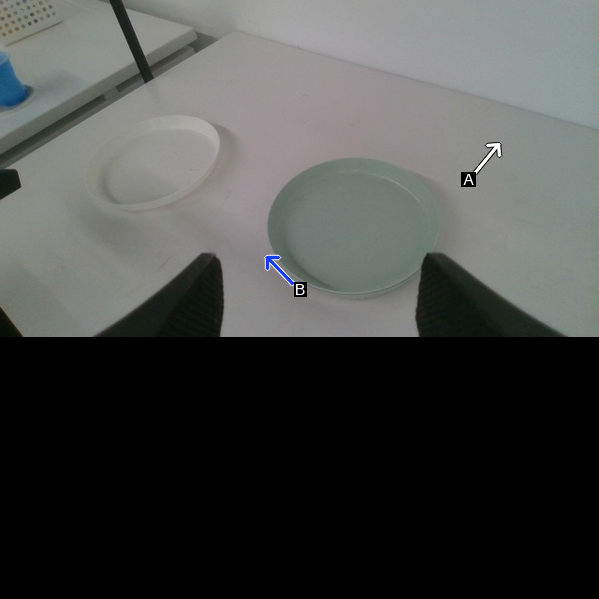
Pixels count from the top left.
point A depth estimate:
53.2 cm.
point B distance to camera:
46.3 cm.
